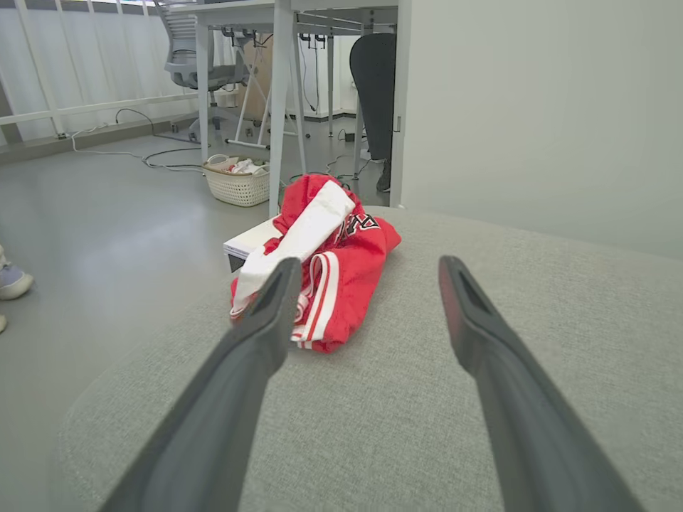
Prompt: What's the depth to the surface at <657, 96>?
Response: 19.4 inches

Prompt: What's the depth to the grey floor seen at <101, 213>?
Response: 60.2 inches

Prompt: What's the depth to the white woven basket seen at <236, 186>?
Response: 55.8 inches

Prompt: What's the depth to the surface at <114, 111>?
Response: 98.2 inches

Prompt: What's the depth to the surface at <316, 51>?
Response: 95.5 inches

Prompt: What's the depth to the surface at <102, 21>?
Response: 88.9 inches

